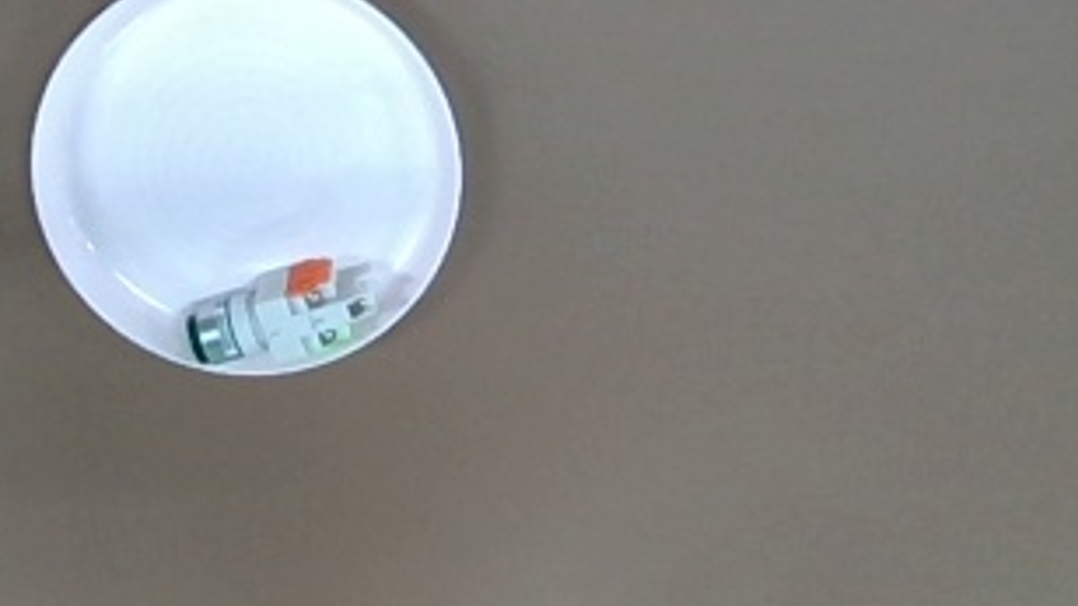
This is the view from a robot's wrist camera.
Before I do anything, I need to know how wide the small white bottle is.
4.2 cm
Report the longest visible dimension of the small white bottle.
8.4 cm
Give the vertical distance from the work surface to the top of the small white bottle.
3.5 cm
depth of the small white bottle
58.0 cm
